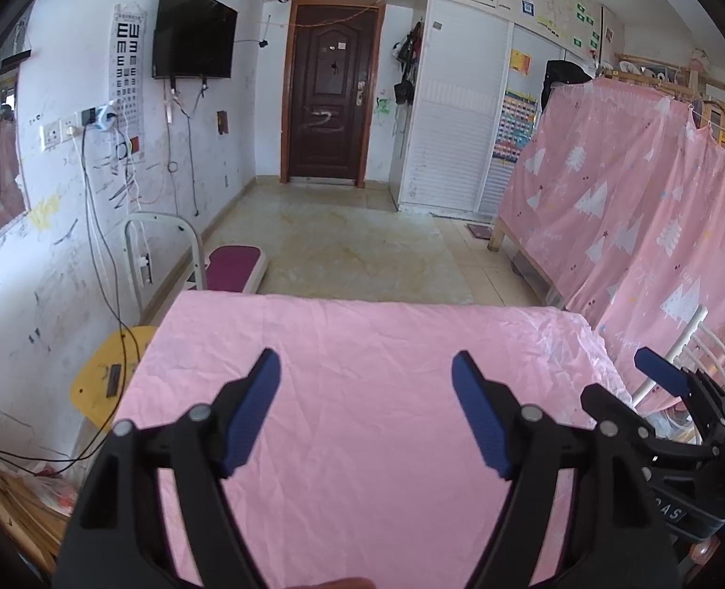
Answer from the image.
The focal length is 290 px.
Estimate how far from the lens the surface at (141, 276) is. Measure in metres.

About 1.06 metres.

Estimate how far from the lens the pink cloth at (361, 345) is. Measure in metres.

About 0.29 metres.

Estimate how far from the lens the surface at (365, 81) is. Measure in metres.

About 2.27 metres.

Estimate how far from the lens the surface at (298, 204) is. Measure in metres.

About 2.41 metres.

Estimate how far from the lens the surface at (306, 102) is. Measure in metres.

About 2.38 metres.

Estimate how far from the lens the surface at (242, 283) is. Measure in metres.

About 1.31 metres.

closer to camera: the surface at (565, 221) or the surface at (128, 377)?

Closer: the surface at (128, 377)

Give me the direct distance from the surface at (298, 204) to the surface at (565, 221). Measure in metres.

approx 2.07 metres

